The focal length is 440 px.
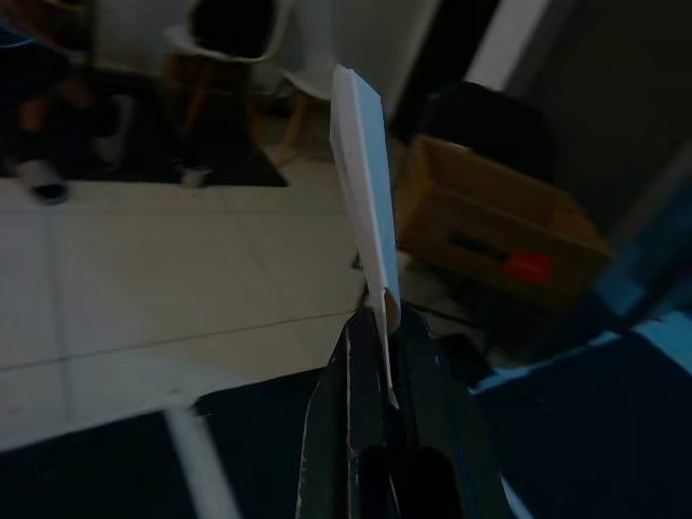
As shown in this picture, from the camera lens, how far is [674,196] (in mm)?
1019

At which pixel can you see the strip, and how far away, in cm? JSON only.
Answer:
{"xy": [364, 174], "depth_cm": 8.6}

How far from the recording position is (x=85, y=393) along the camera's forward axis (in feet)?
2.901

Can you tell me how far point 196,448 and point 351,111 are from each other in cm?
92.0

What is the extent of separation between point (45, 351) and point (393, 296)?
1077 millimetres

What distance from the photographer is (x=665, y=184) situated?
1.027 metres

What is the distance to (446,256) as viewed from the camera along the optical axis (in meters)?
0.934

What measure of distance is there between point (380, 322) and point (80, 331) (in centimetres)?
109.8

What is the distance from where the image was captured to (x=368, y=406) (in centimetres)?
7.2

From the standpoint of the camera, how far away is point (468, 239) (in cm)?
90.2

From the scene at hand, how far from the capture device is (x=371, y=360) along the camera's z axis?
79 millimetres

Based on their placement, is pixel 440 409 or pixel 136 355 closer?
pixel 440 409

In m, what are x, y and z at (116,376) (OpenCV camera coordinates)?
(-0.489, 0.261, 0.932)

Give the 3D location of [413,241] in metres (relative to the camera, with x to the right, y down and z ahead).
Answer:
(0.140, -0.026, 0.928)

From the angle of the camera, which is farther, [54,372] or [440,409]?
[54,372]

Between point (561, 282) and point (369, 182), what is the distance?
954mm

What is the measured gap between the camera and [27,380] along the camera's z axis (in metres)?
0.872
